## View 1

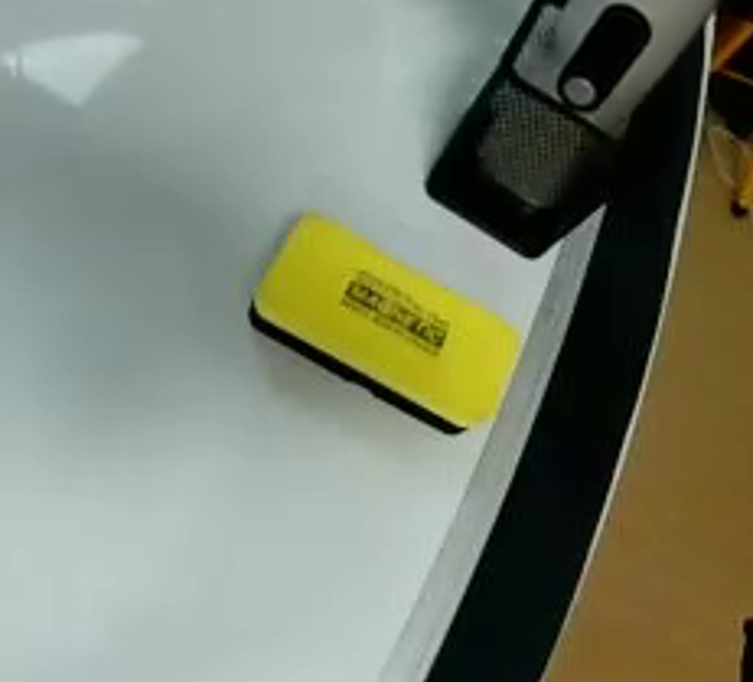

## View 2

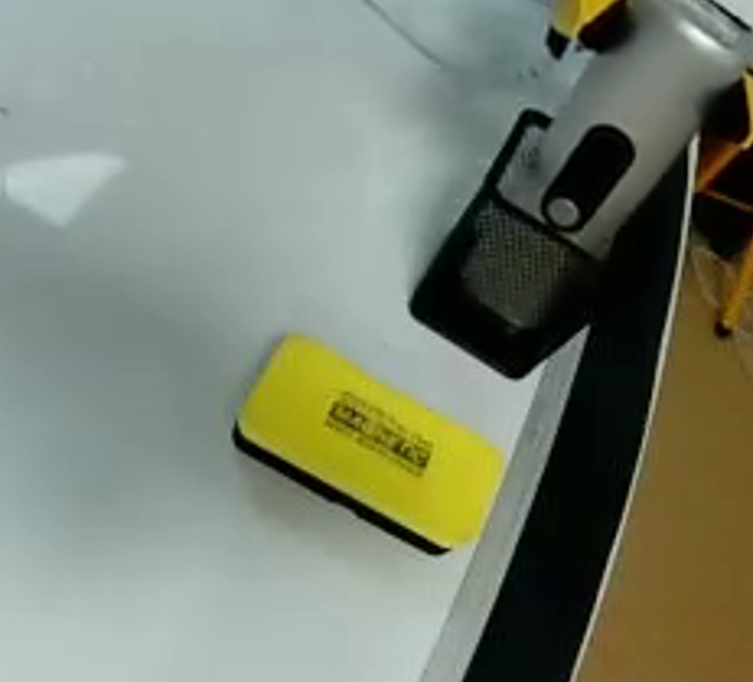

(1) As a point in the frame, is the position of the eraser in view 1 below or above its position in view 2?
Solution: above
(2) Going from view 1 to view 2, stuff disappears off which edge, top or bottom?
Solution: bottom
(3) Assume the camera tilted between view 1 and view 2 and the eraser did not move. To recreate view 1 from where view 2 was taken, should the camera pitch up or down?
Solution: down
